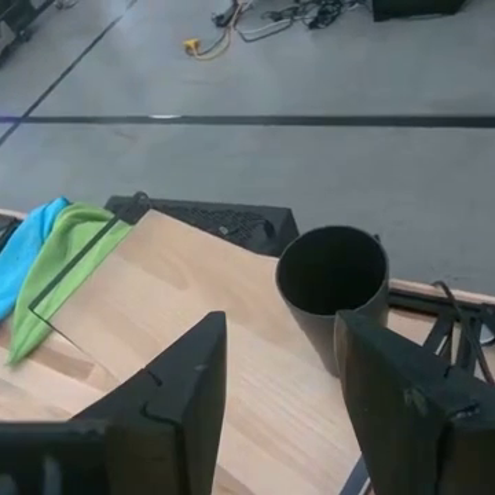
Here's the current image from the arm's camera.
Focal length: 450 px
the black cup at 333,267 offset from gripper (L/R) (cm; positive means right):
6
the black cup at 333,267 distance from lens (cm):
35
